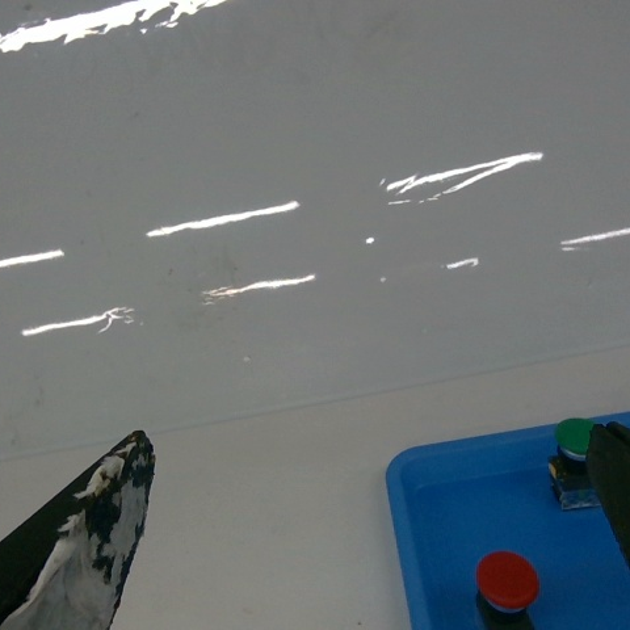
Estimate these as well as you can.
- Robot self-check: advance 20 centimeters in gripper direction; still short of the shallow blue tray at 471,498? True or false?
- True
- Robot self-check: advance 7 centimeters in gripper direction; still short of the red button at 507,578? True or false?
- True
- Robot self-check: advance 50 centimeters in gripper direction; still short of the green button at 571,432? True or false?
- False
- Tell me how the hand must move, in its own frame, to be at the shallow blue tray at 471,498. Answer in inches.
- You'd move 4.8 inches right, 12.2 inches down and 10.0 inches forward.
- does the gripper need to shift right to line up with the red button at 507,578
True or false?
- True
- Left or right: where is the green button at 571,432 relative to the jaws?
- That's right.
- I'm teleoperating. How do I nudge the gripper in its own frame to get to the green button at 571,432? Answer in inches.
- The TCP reaches the green button at 571,432 after a tool-frame translation of 7.4 inches right, 8.8 inches down and 9.6 inches forward.
